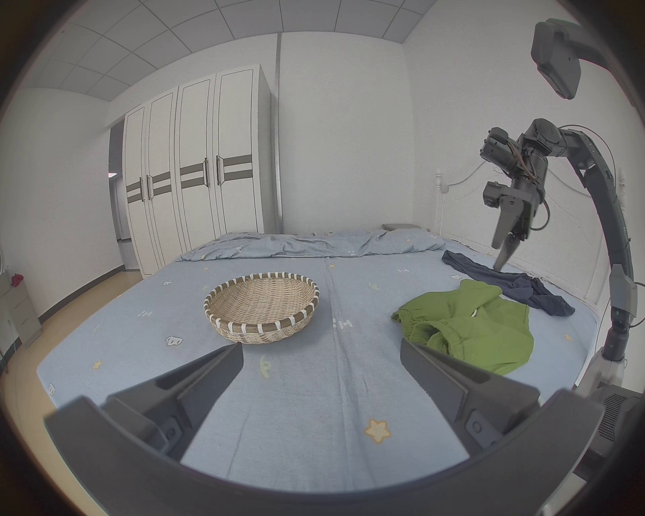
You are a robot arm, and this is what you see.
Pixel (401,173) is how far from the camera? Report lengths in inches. Approximately 70.0 inches.
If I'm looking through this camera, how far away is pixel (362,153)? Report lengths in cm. It's roughly 168.7 centimeters from the lens.
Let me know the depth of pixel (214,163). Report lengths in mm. I'd estimate 1152 millimeters.
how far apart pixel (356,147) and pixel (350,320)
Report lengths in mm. Roughly 1859 millimeters.
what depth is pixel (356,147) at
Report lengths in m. Estimated at 1.666 meters.
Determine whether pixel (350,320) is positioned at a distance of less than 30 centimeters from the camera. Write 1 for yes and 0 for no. 0
